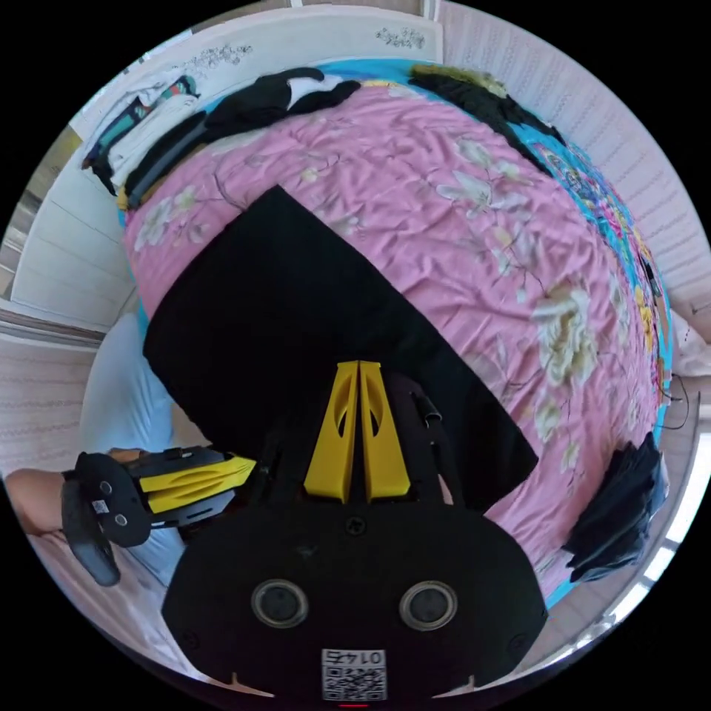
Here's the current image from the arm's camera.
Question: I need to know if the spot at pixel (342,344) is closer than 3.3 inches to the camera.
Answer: Nope

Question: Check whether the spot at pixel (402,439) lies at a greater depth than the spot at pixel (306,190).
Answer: Nope

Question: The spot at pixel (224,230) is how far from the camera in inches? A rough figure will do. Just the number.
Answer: 7

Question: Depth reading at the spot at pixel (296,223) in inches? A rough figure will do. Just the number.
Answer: 7

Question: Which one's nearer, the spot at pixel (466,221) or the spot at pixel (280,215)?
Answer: spot at pixel (280,215)

